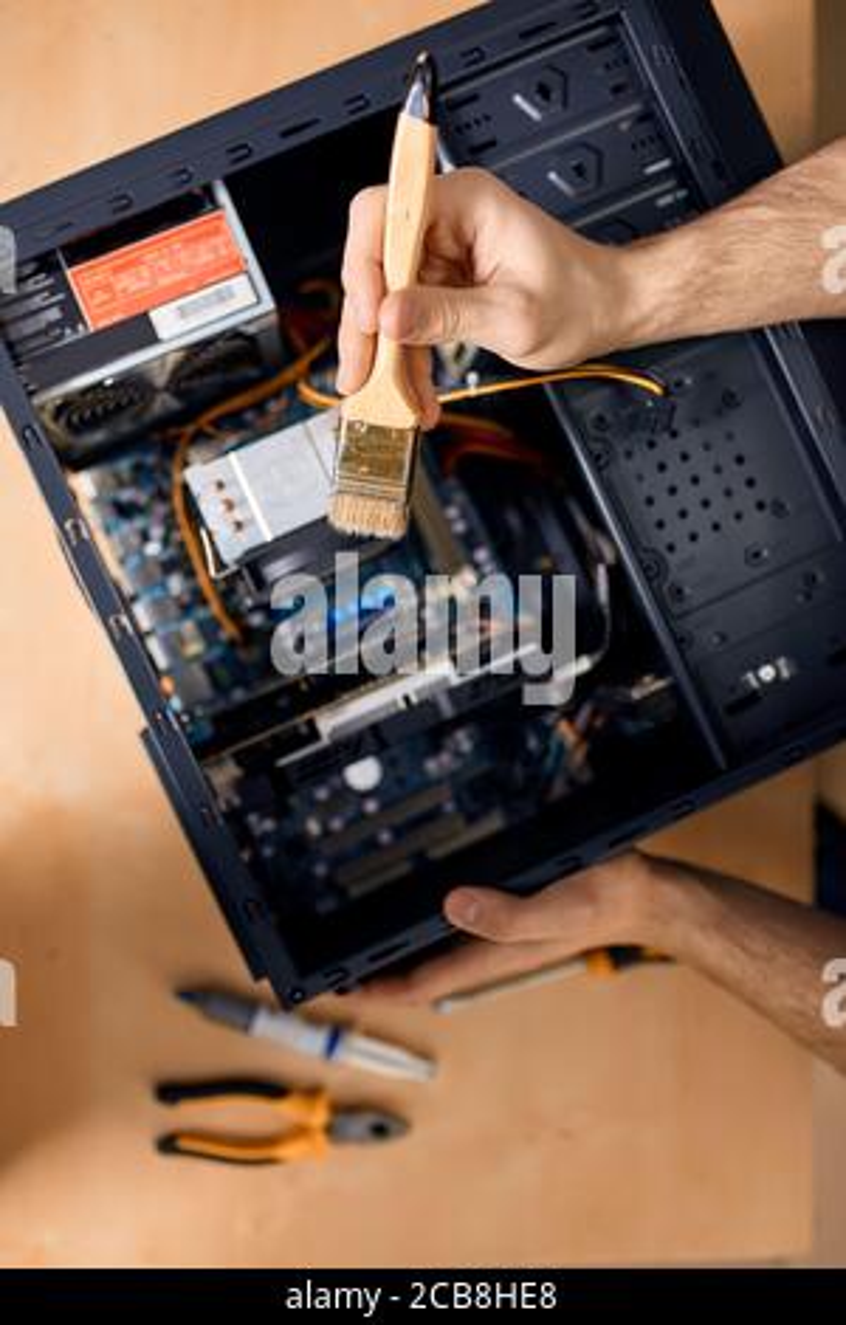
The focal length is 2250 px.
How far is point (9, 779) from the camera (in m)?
1.324
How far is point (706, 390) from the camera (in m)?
1.169
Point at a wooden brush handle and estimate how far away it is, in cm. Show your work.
Position in the image: (399, 269)
Edge pixels: (382, 424), (418, 119)
Apparent size = √((418 − 382)² + (424 − 119)²) = 307 px
Real size ≈ 14.2 cm
Distance from the camera = focal length × real size ÷ apparent size = 2250 × 14.2 ÷ 307 = 104.1 cm
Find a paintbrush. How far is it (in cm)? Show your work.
Position in the image: (387, 381)
Edge pixels: (365, 534), (427, 54)
Apparent size = √((427 − 365)² + (534 − 54)²) = 484 px
Real size ≈ 23.5 cm
Distance from the camera = focal length × real size ÷ apparent size = 2250 × 23.5 ÷ 484 = 109.2 cm
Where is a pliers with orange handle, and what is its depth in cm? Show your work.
Position in the image: (286, 1103)
Edge pixels: (156, 1098), (407, 1129)
Apparent size = √((407 − 156)² + (1129 − 1098)²) = 253 px
Real size ≈ 15.3 cm
Distance from the camera = focal length × real size ÷ apparent size = 2250 × 15.3 ÷ 253 = 136.1 cm
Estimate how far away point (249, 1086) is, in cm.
135.6
